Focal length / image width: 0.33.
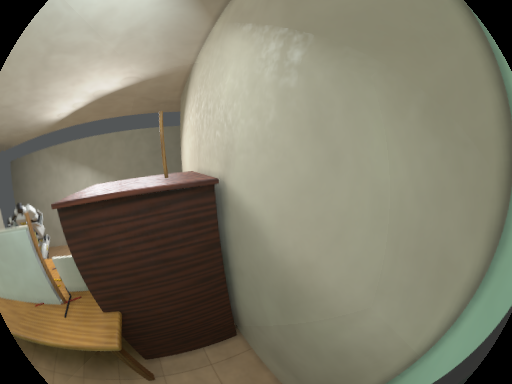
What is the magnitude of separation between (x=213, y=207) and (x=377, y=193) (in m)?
0.82

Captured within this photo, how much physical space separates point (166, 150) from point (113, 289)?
334.0cm

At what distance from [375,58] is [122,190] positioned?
39.81 inches

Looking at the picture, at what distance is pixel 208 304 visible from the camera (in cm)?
100.3

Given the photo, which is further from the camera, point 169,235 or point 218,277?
point 218,277

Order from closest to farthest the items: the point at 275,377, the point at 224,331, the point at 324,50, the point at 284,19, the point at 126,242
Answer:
the point at 324,50 → the point at 284,19 → the point at 126,242 → the point at 275,377 → the point at 224,331

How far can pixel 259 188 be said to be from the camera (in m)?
0.61

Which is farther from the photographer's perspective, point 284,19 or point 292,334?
point 292,334

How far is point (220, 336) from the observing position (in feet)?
3.65

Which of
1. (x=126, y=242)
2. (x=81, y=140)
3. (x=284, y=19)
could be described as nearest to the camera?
(x=284, y=19)

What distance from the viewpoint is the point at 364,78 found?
0.23 m

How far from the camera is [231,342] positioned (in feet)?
3.71

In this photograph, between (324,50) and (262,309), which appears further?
(262,309)

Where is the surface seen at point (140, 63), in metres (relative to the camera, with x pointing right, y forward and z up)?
(-1.161, 1.082, 1.291)

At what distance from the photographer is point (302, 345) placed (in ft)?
1.58

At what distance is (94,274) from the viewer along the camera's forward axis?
576mm

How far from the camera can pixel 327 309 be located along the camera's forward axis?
37.7 centimetres

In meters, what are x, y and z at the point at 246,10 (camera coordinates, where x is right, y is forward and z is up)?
(-0.045, 0.475, 0.858)

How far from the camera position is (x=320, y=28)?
0.843 ft

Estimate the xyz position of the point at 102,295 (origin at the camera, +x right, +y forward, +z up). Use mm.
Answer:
(-940, 597, -634)

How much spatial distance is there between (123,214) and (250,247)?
2.154 ft

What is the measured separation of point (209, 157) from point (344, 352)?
1.22 metres

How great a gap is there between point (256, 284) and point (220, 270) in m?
0.35
